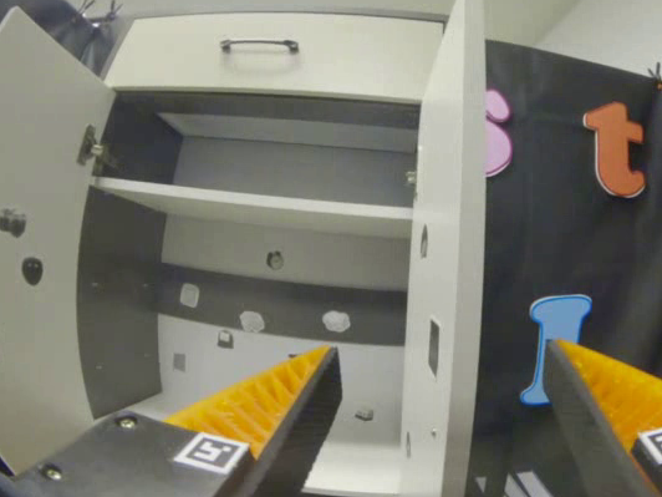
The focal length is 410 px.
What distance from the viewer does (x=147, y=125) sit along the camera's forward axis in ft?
2.180

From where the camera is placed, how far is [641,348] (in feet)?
2.338

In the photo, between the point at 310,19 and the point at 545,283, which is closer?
the point at 310,19

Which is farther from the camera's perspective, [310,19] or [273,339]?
[273,339]

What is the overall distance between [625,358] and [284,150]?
943mm

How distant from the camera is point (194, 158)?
794mm

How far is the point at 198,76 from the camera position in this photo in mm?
516

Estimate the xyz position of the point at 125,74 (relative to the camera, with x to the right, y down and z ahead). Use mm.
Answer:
(-349, -282, 526)

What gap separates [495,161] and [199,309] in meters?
0.735

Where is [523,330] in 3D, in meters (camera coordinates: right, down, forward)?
(0.413, 0.224, 0.807)

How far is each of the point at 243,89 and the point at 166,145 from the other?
0.316 m

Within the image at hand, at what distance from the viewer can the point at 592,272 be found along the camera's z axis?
762mm

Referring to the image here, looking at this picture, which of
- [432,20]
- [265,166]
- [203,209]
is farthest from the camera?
[265,166]

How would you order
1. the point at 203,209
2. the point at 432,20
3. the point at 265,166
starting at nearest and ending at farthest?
the point at 432,20
the point at 203,209
the point at 265,166

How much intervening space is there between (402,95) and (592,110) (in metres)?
0.638

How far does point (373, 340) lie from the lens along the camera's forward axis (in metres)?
0.820

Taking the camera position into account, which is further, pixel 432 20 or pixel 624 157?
pixel 624 157

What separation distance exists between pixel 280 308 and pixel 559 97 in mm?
861

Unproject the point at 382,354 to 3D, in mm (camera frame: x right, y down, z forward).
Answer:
(96, 250, 804)

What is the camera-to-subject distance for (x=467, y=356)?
0.220m

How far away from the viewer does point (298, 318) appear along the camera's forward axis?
810mm

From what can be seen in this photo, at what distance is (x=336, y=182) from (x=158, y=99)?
38.9cm

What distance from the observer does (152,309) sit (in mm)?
781
